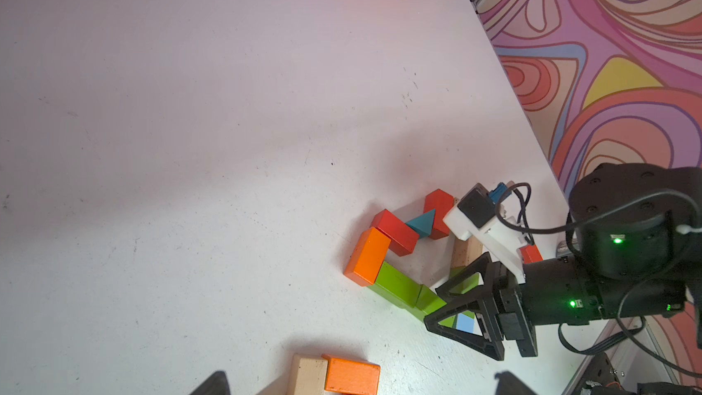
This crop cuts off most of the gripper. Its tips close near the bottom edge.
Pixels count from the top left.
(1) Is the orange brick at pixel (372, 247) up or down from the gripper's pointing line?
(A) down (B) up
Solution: A
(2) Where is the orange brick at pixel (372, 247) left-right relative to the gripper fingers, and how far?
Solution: right 16 mm
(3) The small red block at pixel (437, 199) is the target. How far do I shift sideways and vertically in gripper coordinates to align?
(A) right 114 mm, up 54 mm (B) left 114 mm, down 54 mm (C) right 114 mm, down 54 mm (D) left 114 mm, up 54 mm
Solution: C
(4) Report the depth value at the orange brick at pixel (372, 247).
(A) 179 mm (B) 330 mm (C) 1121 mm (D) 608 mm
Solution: B
